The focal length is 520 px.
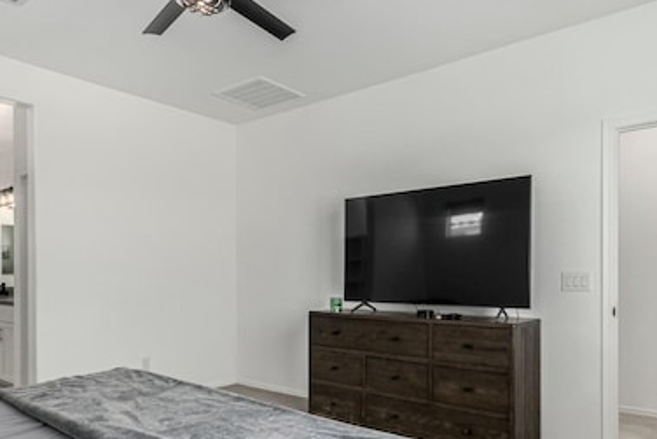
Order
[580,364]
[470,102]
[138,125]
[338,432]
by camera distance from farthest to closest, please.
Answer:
[138,125]
[470,102]
[580,364]
[338,432]

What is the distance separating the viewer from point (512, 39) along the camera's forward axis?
3.68 metres

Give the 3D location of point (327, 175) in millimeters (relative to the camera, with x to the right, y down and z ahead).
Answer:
(-15, -367, 4691)

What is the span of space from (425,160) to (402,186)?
0.26 m

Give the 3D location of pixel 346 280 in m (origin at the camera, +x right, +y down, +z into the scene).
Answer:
(0.14, 0.50, 4.18)

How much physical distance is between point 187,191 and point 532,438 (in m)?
3.54

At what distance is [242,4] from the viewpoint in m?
2.54

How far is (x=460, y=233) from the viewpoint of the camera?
354cm

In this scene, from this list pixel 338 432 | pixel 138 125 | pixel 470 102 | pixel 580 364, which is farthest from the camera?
pixel 138 125

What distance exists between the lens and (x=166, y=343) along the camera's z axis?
458cm

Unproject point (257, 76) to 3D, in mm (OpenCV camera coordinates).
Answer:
(-561, -1099, 4222)

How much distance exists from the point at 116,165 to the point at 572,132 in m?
3.47

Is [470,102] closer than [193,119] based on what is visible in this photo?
Yes

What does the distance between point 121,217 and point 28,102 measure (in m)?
1.08

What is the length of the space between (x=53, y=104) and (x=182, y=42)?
1265 mm

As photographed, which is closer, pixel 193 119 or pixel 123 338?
pixel 123 338

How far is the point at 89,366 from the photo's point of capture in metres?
4.02

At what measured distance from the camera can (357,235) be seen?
163 inches

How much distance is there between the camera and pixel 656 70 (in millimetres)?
3225

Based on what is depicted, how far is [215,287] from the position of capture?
511cm

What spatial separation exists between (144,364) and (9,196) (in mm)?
3283

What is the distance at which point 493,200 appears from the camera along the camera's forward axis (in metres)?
3.43

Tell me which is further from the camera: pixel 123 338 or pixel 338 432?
pixel 123 338
